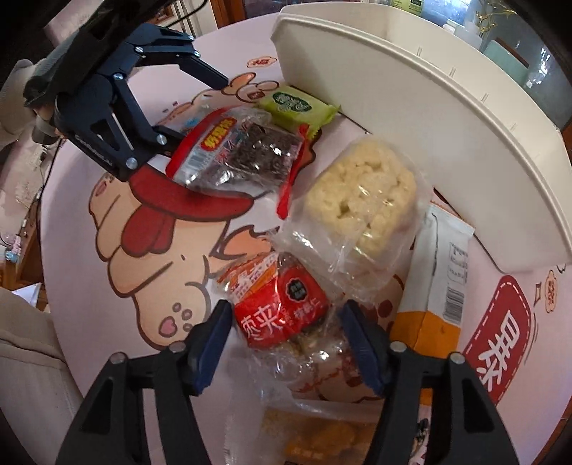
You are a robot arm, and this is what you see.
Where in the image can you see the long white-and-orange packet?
[440, 272]

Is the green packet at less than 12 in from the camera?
yes

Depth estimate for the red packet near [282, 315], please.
3.7 in

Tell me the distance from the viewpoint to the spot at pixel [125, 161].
3.6 in

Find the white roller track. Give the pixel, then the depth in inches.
white roller track not found

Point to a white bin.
[411, 118]

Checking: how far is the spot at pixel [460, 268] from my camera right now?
4.2 in

